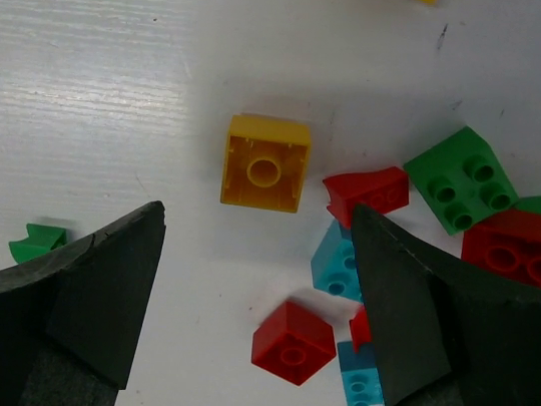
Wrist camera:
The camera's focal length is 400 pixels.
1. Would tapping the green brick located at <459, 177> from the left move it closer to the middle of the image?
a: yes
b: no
b
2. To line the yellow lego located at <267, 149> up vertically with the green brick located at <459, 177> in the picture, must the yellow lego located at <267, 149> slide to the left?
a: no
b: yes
a
